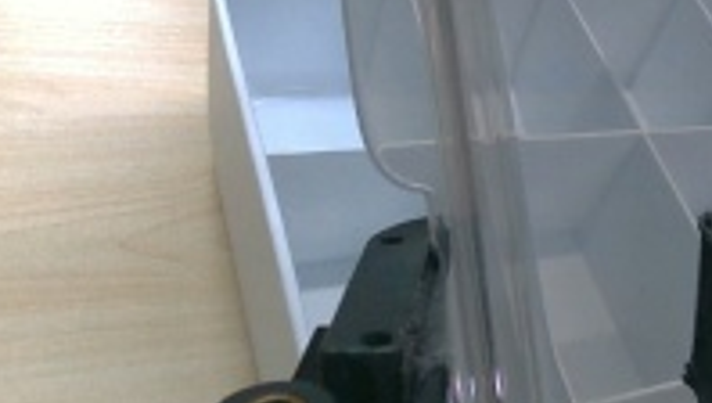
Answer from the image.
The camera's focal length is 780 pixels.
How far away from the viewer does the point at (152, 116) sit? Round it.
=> 27 cm
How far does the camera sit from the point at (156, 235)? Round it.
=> 24 cm
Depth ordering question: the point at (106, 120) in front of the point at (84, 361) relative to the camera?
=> no
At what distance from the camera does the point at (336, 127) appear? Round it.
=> 28 cm
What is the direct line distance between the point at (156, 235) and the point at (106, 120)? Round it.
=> 5 cm
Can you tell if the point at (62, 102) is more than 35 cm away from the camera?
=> no
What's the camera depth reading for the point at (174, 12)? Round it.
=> 30 cm
